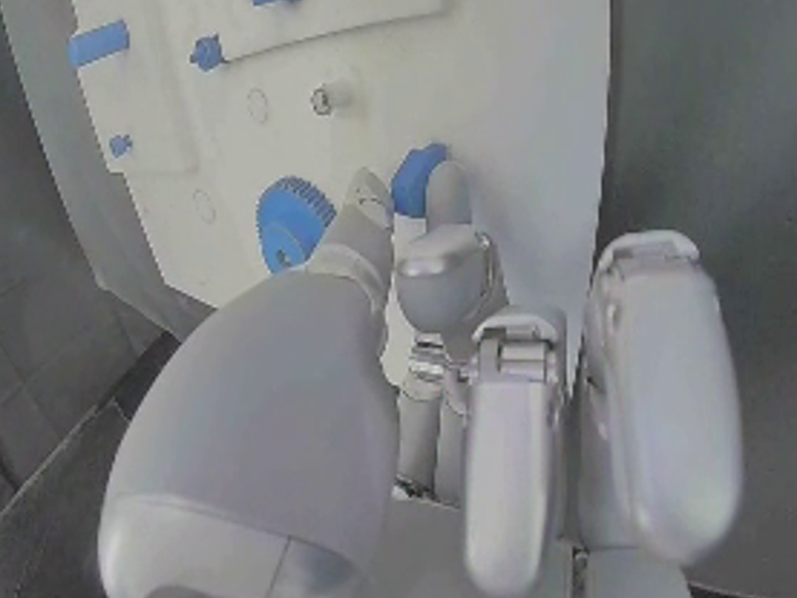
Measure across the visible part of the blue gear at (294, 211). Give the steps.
Physical size ≈ 4.5 cm
Edges: (265, 261), (311, 184)
Size in pixels = √((311 - 265)² + (261 - 184)²) = 90 px
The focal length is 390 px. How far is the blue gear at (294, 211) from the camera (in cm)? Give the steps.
Depth = focal length · physical size / size in pixels = 390 · 4.5 / 90 = 19.5 cm
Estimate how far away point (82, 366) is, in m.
1.150
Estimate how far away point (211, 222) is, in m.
0.284
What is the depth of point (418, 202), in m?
0.138
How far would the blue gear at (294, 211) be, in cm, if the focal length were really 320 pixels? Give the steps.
Depth = focal length · physical size / size in pixels = 320 · 4.5 / 90 = 16.0 cm
